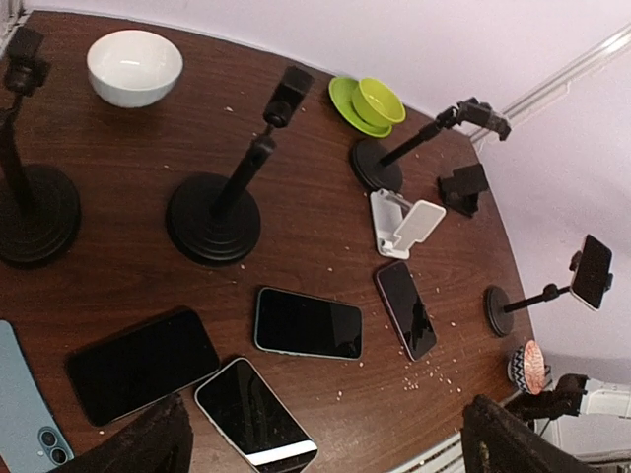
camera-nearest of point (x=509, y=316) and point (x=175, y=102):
Point (x=175, y=102).
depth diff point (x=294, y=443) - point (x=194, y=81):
-4.2 inches.
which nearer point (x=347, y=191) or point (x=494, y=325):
Point (x=347, y=191).
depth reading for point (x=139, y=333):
10.8 inches.
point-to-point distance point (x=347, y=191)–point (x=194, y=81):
11.4 inches.
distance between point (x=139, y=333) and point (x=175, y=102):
12.0 inches.
